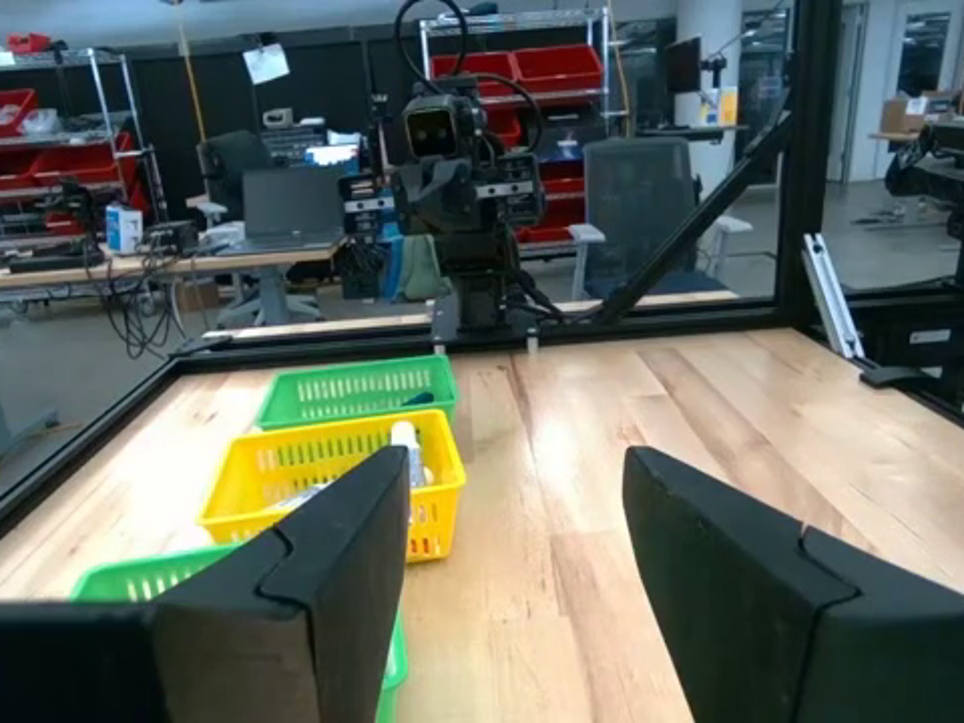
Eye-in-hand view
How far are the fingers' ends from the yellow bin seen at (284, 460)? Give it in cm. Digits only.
38.0
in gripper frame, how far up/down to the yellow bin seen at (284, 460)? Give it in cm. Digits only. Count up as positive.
-16.5
